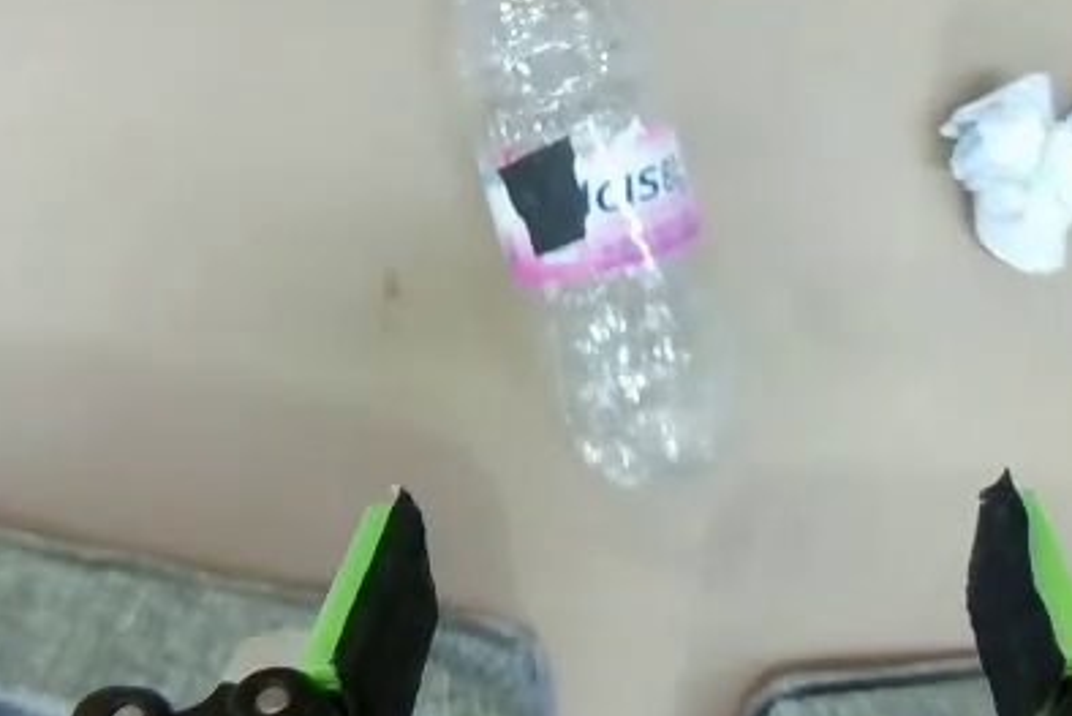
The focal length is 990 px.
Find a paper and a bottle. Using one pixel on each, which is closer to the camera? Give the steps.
Paper: pixel (1032, 170), depth ≈ 27.6 cm
Bottle: pixel (591, 205), depth ≈ 24.2 cm
Comparison: 24.2 < 27.6
Closer to the camera: bottle
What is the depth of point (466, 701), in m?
0.260
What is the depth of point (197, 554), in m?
0.288
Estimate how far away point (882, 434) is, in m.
0.318
